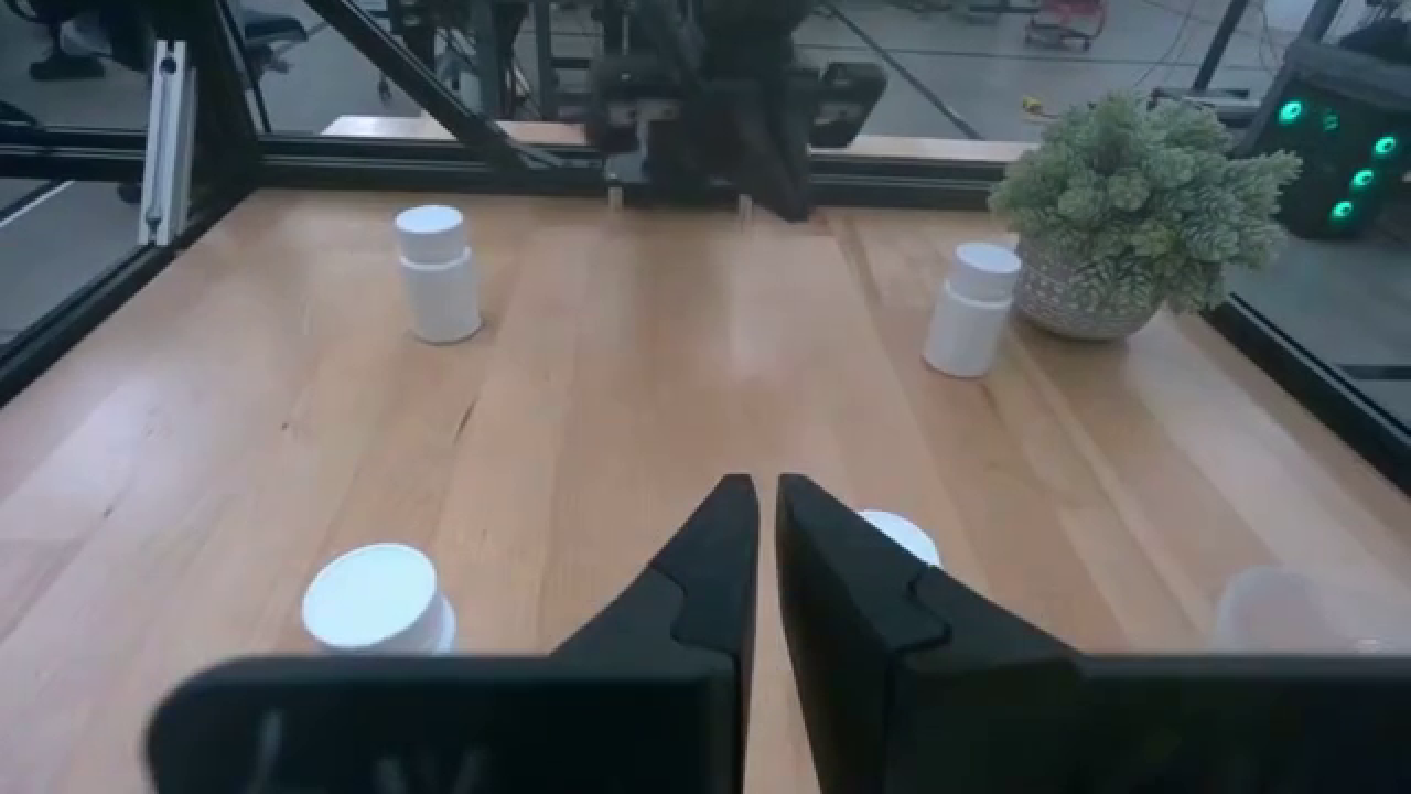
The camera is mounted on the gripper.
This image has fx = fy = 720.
What's the camera depth reading for the white bottle cap at <428, 223>? Answer in a sentence.
=> The camera is 38 centimetres from the white bottle cap at <428, 223>.
Check whether the width of the white bottle cap at <428, 223> is under 2 centimetres. Yes or no?
=> no
